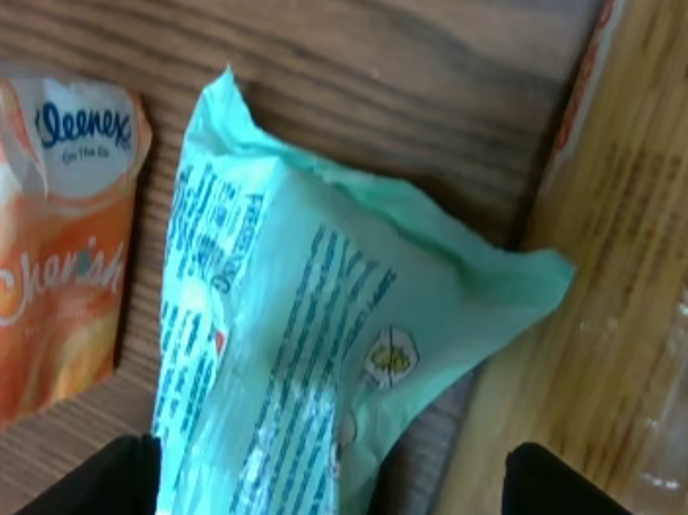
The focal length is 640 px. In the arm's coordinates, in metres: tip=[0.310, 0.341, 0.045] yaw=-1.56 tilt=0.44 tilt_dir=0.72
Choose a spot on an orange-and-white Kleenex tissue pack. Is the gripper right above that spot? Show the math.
Orange-and-white Kleenex tissue pack: at (18, 141)
Going straight down, the gripper lands at: (365, 420)
Gap right in the image ≈ -0.063 m
Gap up in the image ≈ 0.050 m
Image right, in the arm's axes = (cos(yaw), sin(yaw)) = (cos(-1.56), sin(-1.56)) = (0.011, -1.000)
Image up, in the arm's axes = (-sin(yaw), cos(yaw)) = (1.000, 0.011)
Move = gap right * image right + gap up * image up = -0.063 * (0.011, -1.000) + 0.050 * (1.000, 0.011) = (0.049, 0.064) m
Goal = tip + move = (0.310, 0.341) + (0.049, 0.064) = (0.359, 0.405) m
Length of the move = sqrt(0.049^2 + 0.064^2) = 0.081 m
Lined up (within 0.02 m)? 0.081 >= 0.02, so no
